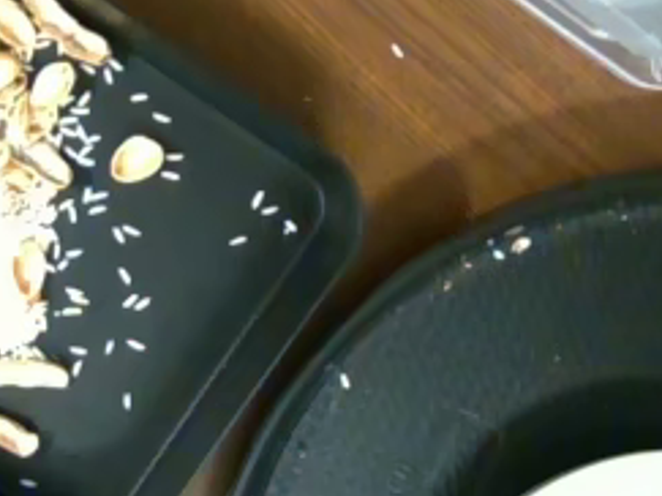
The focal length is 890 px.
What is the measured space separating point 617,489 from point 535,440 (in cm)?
3.6

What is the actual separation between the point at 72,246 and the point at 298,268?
0.281 ft

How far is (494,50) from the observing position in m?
0.336

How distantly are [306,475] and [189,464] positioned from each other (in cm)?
5.0

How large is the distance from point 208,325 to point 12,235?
3.19 inches

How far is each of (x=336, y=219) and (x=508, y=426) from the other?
0.343ft

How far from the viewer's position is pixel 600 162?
1.128 feet

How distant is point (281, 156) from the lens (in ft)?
1.082

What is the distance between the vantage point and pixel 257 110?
12.24 inches

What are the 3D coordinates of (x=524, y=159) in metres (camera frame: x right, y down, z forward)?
(0.072, -0.034, 0.341)

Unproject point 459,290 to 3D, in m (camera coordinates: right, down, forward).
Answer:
(0.047, 0.016, 0.340)

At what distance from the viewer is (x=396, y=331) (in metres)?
0.341

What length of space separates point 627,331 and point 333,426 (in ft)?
0.386

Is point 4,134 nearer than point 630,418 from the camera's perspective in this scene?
Yes

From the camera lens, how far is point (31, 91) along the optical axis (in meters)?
0.319

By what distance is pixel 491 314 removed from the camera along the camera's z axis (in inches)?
13.48

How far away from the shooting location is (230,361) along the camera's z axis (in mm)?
336

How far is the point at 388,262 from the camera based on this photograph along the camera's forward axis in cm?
34.1

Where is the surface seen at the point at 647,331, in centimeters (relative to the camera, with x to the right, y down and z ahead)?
(11.9, 3.1, 34.8)

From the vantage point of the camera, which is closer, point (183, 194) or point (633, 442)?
point (183, 194)

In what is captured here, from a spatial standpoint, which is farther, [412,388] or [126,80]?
[412,388]
